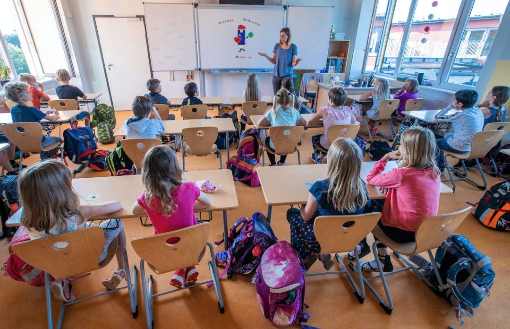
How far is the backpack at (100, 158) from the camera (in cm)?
341.0
